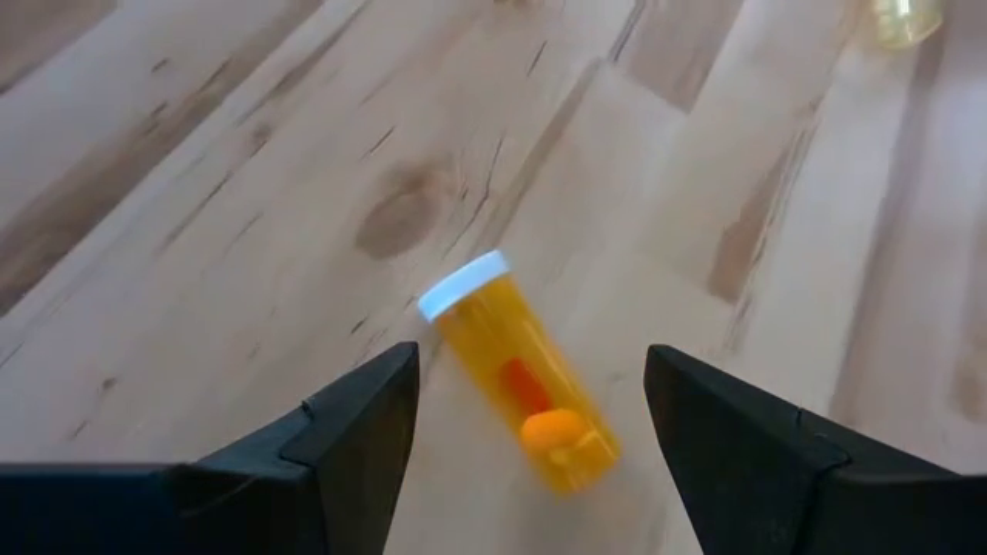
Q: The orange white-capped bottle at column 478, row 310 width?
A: approximately 0.024 meters
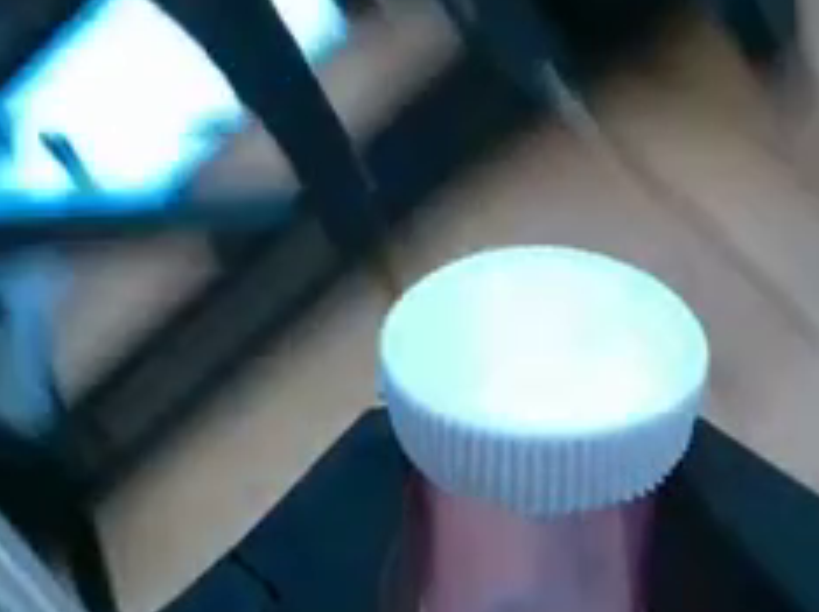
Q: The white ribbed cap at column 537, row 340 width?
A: approximately 0.025 meters
